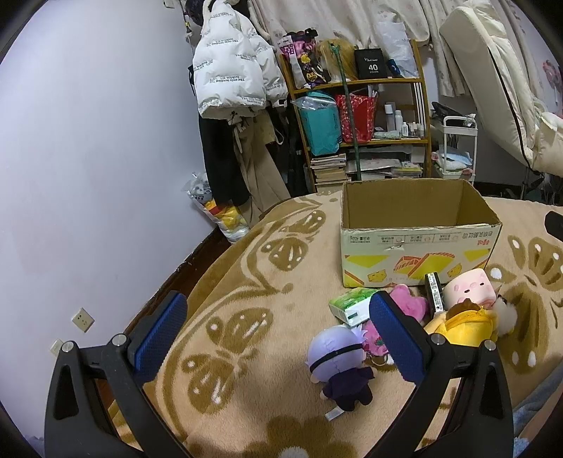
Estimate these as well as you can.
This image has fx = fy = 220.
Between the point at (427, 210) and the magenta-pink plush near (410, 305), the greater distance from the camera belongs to the point at (427, 210).
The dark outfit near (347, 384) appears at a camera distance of 7.0 inches.
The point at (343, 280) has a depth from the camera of 12.3 inches.
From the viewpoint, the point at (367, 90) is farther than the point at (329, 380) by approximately 25.5 inches.
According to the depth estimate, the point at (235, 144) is 39.6 inches from the camera.
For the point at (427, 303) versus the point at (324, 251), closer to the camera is the point at (427, 303).
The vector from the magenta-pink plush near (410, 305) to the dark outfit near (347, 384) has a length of 4.8 inches.
